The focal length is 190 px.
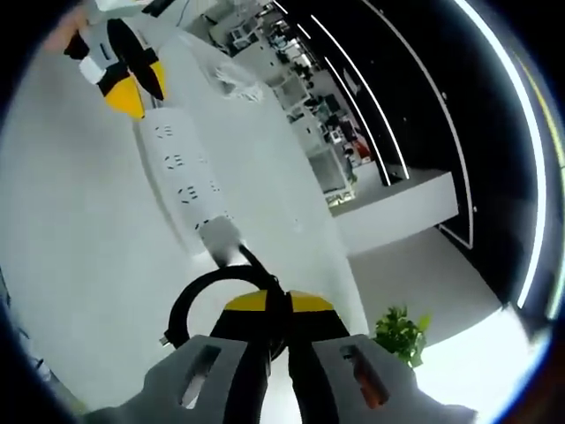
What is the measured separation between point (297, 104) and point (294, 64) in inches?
142.17

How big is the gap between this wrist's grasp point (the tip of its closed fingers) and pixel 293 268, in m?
0.33

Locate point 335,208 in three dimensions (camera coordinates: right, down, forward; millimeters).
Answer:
(903, -67, 2985)

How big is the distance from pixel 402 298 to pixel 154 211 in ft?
9.40

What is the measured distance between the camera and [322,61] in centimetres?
389.2

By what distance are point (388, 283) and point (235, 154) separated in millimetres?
2963

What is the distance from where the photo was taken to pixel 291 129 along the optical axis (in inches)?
40.09

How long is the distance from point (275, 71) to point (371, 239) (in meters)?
2.83

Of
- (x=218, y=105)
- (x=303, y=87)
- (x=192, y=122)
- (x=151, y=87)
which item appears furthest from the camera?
(x=303, y=87)

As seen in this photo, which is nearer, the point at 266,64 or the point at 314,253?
the point at 314,253

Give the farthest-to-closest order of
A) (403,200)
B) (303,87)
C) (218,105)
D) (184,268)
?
(403,200) > (303,87) > (218,105) > (184,268)

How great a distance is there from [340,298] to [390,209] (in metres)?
2.21

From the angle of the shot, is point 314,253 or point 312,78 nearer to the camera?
point 314,253

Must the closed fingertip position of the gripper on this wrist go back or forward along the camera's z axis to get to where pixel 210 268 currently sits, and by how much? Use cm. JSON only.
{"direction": "forward", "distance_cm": 11.0}

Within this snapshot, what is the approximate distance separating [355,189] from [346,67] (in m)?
3.42

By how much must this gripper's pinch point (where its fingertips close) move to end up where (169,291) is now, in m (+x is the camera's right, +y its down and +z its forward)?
(-0.136, 0.033, 0.040)

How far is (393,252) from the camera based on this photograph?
2896mm

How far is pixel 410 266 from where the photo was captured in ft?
8.02

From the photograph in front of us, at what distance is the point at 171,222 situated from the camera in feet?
0.67

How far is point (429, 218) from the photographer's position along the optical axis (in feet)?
7.35

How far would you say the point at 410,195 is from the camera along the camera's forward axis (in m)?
2.26

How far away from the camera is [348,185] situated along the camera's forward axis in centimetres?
150.1

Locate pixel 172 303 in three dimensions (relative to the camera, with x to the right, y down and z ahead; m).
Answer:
(-0.120, 0.102, 0.165)

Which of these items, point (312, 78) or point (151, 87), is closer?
point (151, 87)

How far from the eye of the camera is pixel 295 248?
0.49 metres

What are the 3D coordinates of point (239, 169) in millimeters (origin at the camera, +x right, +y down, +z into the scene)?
(-87, -91, 382)

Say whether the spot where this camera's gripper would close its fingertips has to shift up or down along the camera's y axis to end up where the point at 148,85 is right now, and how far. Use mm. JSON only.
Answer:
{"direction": "up", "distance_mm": 179}
